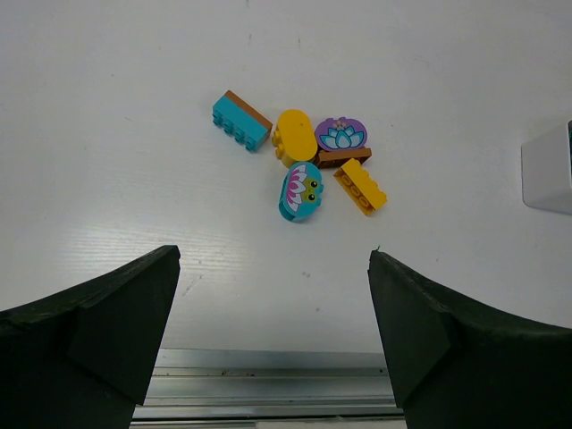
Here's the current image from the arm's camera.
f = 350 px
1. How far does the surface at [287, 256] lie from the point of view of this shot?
39 cm
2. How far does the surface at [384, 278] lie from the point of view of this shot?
13 cm
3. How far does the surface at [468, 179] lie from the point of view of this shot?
45 cm
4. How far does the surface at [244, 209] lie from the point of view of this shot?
40 cm
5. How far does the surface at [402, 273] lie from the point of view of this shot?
11 cm
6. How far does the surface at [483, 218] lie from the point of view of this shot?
45 cm
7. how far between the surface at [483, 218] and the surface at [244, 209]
30 cm
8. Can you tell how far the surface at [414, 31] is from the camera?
49 cm
